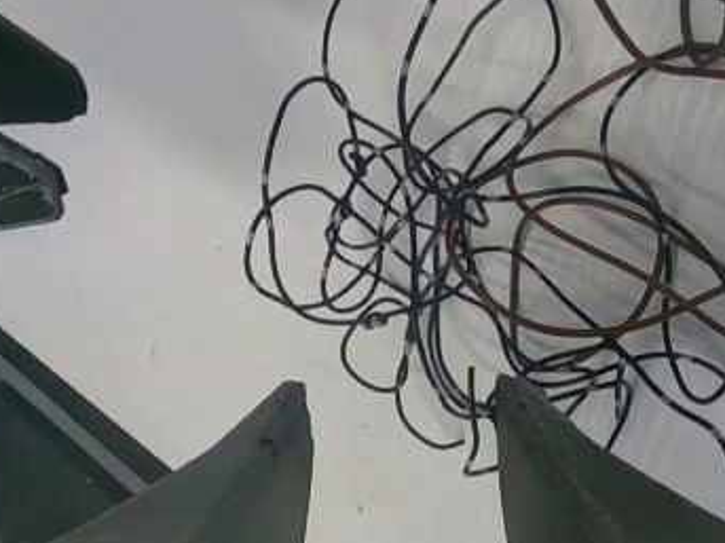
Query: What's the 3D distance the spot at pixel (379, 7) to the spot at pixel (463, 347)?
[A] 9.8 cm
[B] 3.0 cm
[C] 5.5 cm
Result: [A] 9.8 cm
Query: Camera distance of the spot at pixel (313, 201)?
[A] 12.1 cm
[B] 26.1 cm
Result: [B] 26.1 cm
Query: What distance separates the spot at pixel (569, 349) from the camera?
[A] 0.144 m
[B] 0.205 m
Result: [B] 0.205 m
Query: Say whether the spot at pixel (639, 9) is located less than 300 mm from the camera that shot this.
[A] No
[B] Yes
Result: [B] Yes
